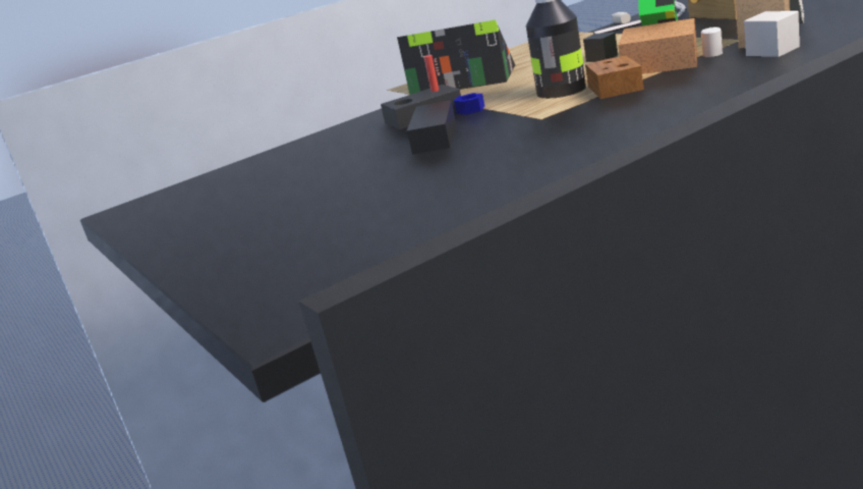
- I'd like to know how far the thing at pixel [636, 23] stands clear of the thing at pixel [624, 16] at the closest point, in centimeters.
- 3 centimeters
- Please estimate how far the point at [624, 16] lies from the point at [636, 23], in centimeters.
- 4 centimeters
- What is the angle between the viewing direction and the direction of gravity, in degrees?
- 67°
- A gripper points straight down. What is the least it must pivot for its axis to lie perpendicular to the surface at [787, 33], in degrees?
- 90°
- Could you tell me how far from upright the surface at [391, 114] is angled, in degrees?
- 1°
